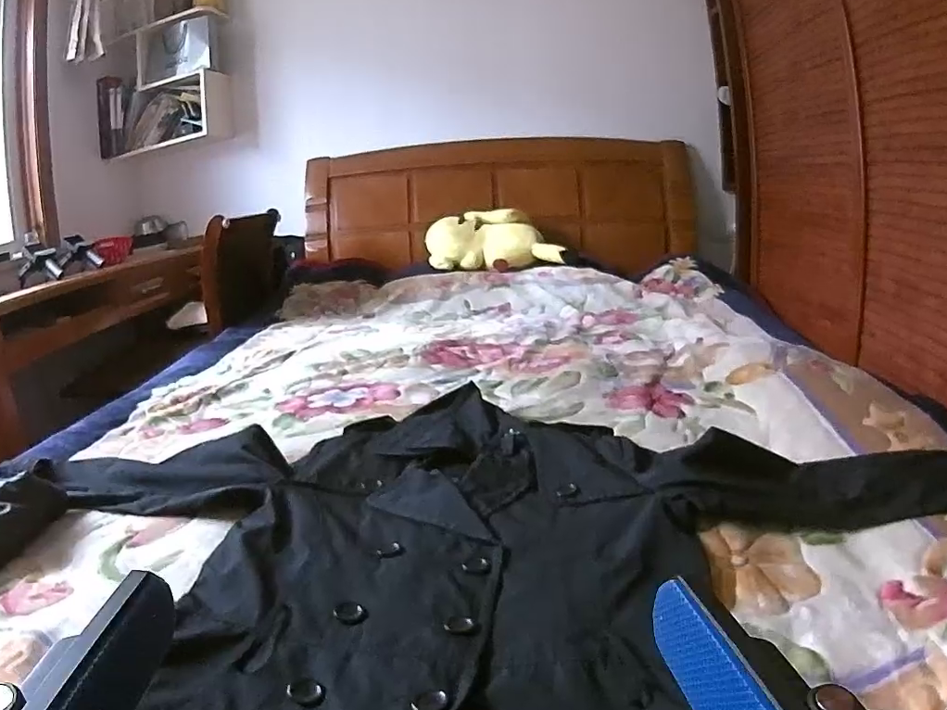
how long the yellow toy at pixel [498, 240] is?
37.4 cm
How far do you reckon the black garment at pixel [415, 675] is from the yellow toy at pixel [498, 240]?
158.3 cm
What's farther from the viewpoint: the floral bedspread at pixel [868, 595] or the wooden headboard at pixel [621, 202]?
The wooden headboard
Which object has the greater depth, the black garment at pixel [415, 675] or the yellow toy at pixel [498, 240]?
The yellow toy
